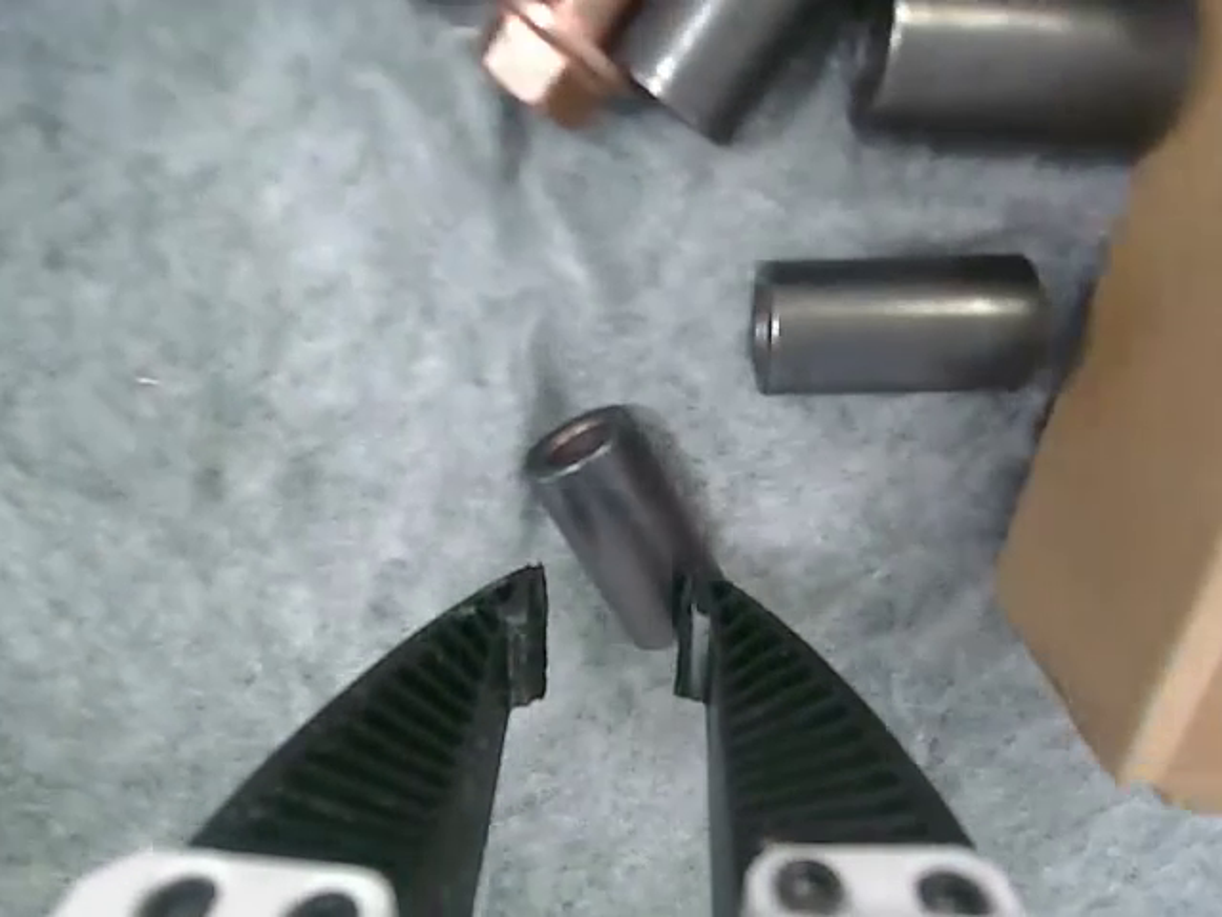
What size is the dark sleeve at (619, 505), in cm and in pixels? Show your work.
Physical span ≈ 3.3 cm
Opposite edges: (564, 422), (674, 588)
Span in pixels = √((674 - 564)² + (588 - 422)²) = 199 px
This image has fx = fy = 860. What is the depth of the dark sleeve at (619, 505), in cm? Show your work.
Distance from the camera = focal length × physical span / span in pixels = 860 × 3.3 / 199 = 14.3 cm
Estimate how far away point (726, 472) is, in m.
0.151
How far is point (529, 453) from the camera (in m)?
0.137
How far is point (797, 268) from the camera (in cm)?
12.6
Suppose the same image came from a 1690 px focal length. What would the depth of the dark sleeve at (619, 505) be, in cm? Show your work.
Distance from the camera = focal length × physical span / span in pixels = 1690 × 3.3 / 199 = 28.0 cm
